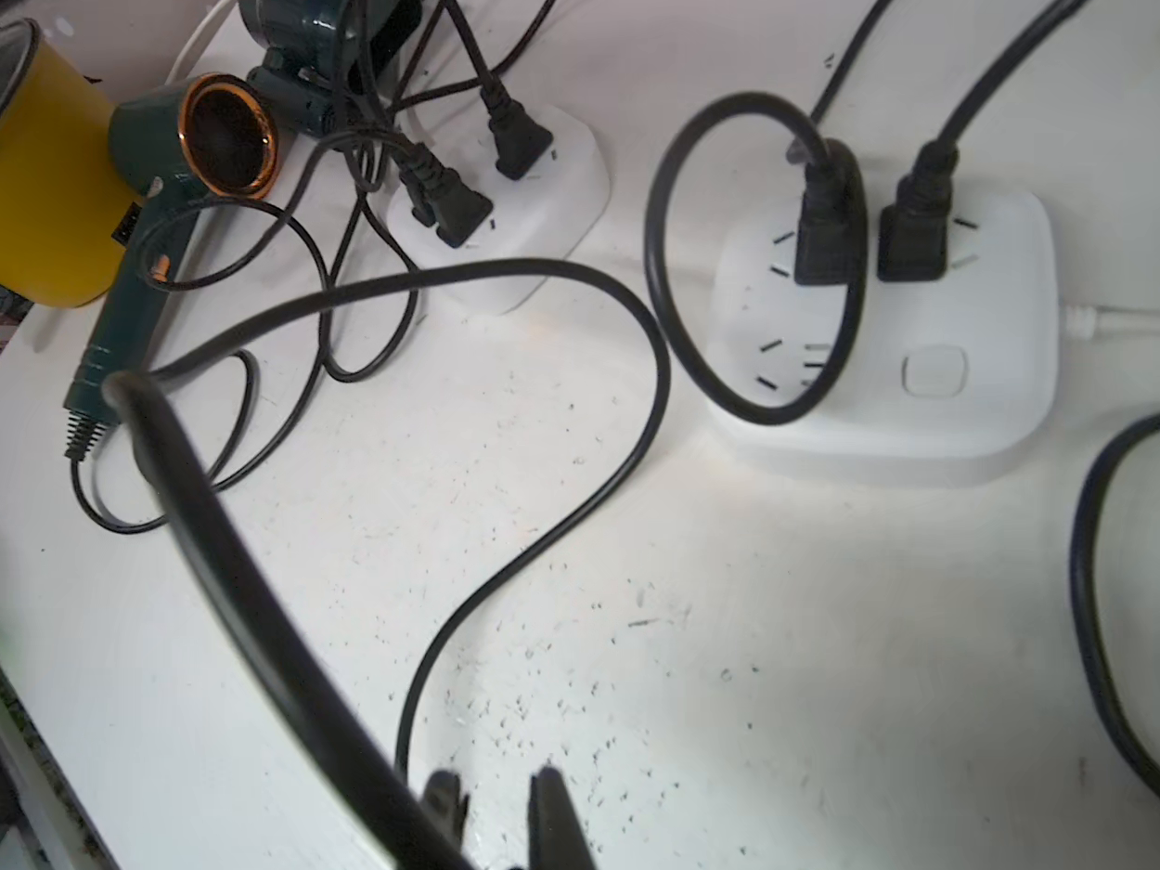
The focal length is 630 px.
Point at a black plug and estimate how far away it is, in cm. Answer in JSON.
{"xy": [917, 222], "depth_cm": 19.1}
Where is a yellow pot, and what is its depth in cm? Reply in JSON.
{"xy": [1, 183], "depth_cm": 41.5}
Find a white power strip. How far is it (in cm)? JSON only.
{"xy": [929, 415], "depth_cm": 18.4}
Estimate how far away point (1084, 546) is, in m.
0.17
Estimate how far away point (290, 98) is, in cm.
43.2
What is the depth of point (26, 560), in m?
0.42
